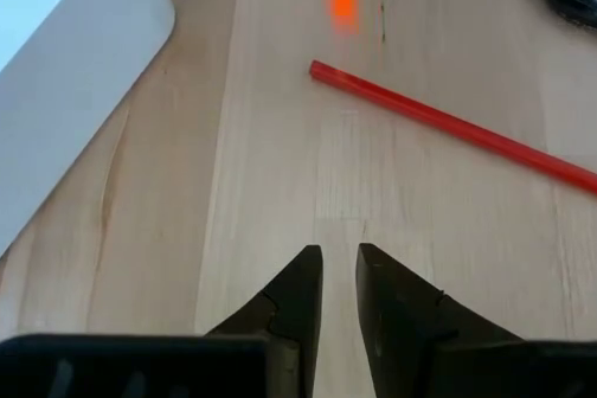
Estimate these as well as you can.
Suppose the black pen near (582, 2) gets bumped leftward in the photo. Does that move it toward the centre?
Yes
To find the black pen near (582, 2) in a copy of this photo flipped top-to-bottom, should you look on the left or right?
Right
